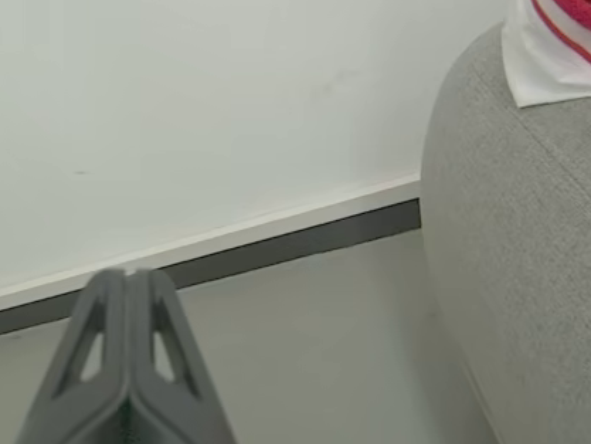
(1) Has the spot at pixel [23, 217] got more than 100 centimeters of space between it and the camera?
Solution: nope
